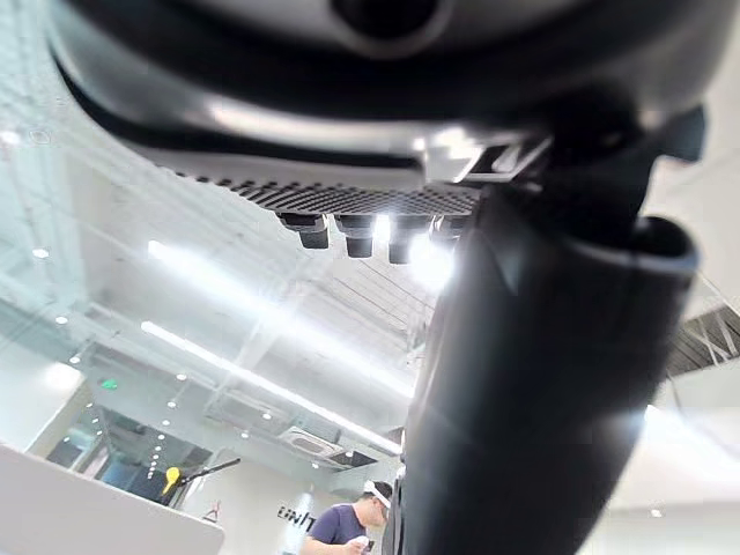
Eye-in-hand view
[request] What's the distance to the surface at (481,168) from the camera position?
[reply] Relative to the camera, the surface at (481,168) sits at a depth of 0.052 meters.
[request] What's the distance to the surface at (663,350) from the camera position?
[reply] Relative to the camera, the surface at (663,350) sits at a depth of 0.048 meters.
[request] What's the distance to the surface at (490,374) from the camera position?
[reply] Relative to the camera, the surface at (490,374) sits at a depth of 0.050 meters.
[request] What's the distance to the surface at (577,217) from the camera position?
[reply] Relative to the camera, the surface at (577,217) sits at a depth of 0.047 meters.
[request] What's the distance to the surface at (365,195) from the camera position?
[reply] Relative to the camera, the surface at (365,195) sits at a depth of 0.061 meters.
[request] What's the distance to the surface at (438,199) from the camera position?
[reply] Relative to the camera, the surface at (438,199) sits at a depth of 0.060 meters.
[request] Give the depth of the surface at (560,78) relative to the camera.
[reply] The depth at the surface at (560,78) is 0.044 meters.
